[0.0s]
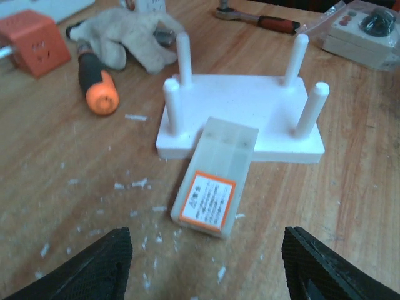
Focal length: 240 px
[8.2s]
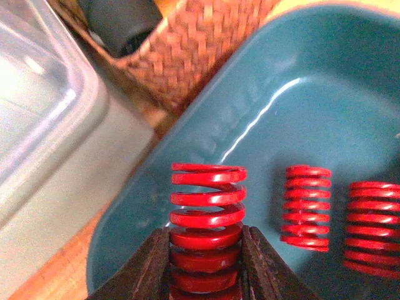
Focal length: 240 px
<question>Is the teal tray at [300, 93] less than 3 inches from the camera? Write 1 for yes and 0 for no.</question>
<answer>0</answer>
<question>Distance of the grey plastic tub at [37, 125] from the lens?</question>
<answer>~5.2 inches</answer>
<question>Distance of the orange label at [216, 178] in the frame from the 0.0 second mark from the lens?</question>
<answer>~7.7 inches</answer>
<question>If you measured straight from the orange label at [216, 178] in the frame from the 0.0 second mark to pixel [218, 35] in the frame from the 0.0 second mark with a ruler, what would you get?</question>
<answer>~11.6 inches</answer>
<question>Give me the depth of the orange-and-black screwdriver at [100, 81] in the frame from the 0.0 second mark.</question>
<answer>~10.2 inches</answer>
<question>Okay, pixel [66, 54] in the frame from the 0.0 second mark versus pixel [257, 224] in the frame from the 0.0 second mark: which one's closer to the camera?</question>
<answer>pixel [257, 224] in the frame from the 0.0 second mark</answer>
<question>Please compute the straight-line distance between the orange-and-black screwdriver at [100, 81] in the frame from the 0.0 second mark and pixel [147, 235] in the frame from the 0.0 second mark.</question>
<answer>~6.7 inches</answer>
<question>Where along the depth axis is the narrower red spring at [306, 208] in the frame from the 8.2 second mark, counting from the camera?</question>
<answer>~6.4 inches</answer>
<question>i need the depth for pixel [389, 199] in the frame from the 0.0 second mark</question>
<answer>~8.3 inches</answer>
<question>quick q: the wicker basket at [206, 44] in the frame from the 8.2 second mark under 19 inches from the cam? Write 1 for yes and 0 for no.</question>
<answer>1</answer>
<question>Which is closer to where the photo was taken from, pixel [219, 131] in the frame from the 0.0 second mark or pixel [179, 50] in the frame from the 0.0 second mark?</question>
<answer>pixel [219, 131] in the frame from the 0.0 second mark</answer>
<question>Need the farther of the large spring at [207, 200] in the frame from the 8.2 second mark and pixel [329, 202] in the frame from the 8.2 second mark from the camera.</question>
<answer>pixel [329, 202] in the frame from the 8.2 second mark</answer>
